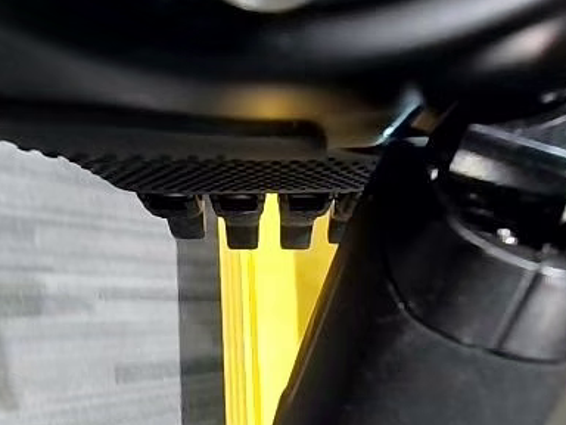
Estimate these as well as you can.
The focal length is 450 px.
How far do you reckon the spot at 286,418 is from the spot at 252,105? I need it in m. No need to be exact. 0.06
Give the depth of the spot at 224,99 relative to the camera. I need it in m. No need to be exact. 0.06
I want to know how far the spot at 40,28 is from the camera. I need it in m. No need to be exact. 0.06
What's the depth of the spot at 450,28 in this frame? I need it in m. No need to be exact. 0.06
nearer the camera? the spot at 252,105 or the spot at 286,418 spot at 252,105
